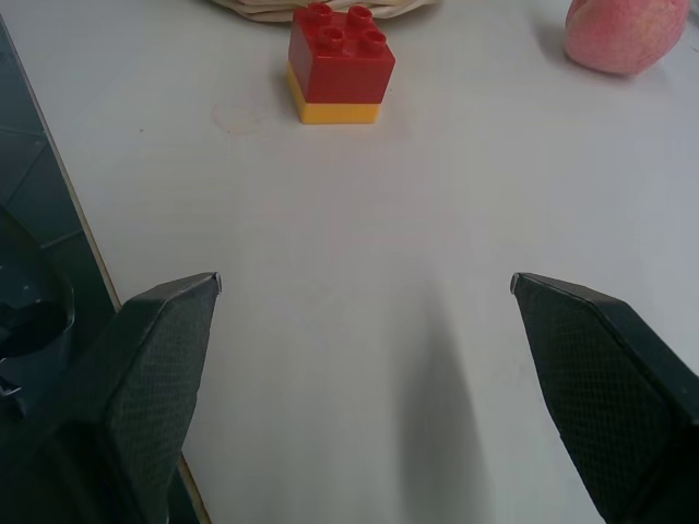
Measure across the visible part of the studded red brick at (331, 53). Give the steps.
Real size ≈ 4.4 cm
Endpoints: (288, 53), (391, 53)
Apparent size = 391 − 288 = 103 px
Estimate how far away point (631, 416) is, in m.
0.06
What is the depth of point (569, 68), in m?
0.27
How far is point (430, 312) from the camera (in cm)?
13.8
